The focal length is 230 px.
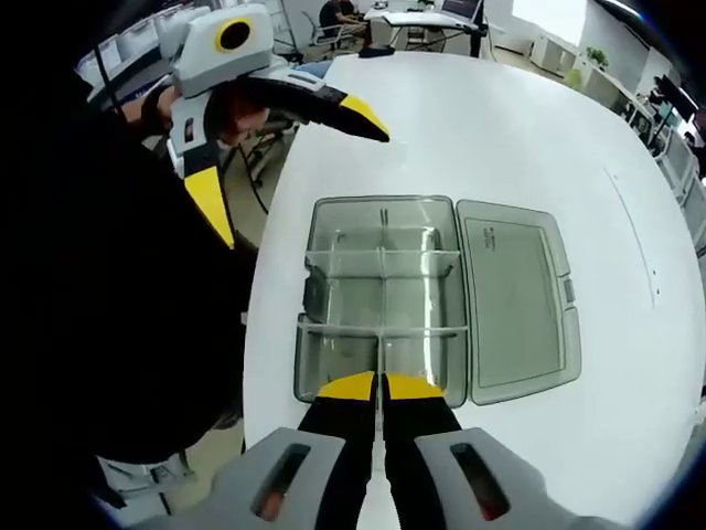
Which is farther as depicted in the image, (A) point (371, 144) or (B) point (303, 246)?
(A) point (371, 144)

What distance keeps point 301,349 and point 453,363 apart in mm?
114

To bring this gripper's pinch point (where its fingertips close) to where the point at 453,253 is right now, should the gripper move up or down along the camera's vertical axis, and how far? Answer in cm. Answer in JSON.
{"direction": "up", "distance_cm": 6.7}

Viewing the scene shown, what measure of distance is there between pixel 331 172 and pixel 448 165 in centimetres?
14.4

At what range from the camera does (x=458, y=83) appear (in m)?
0.351

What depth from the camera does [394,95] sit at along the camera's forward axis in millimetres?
335

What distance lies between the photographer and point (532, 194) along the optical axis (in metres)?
0.231

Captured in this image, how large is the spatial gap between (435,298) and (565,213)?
219 mm

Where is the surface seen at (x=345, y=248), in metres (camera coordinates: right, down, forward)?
(-0.024, -0.020, 0.226)

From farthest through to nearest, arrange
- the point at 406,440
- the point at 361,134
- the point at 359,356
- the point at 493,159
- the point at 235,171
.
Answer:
the point at 235,171
the point at 493,159
the point at 359,356
the point at 361,134
the point at 406,440

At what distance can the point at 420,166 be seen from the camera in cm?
25.8

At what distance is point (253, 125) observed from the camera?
0.524 ft

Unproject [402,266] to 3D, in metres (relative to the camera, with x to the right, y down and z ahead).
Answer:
(0.026, -0.002, 0.190)

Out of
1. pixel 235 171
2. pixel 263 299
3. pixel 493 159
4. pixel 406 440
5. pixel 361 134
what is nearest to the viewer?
pixel 406 440

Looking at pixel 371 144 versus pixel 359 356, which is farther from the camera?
pixel 371 144

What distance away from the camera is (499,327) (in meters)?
0.170

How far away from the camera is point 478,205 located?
187 mm

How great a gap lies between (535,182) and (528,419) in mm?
279

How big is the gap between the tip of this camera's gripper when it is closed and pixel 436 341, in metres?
0.072

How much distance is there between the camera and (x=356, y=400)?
8.3cm

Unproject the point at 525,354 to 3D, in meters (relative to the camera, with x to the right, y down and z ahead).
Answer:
(0.132, 0.073, 0.158)

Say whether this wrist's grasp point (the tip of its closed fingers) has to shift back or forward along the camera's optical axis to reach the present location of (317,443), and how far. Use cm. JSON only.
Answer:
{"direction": "back", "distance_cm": 7.6}

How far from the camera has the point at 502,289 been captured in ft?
0.588

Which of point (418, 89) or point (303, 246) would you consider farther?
point (418, 89)

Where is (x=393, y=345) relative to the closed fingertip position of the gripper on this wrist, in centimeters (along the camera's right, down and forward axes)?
(0.7, 0.8, 5.9)

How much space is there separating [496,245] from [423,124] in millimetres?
224

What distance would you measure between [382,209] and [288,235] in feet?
0.351
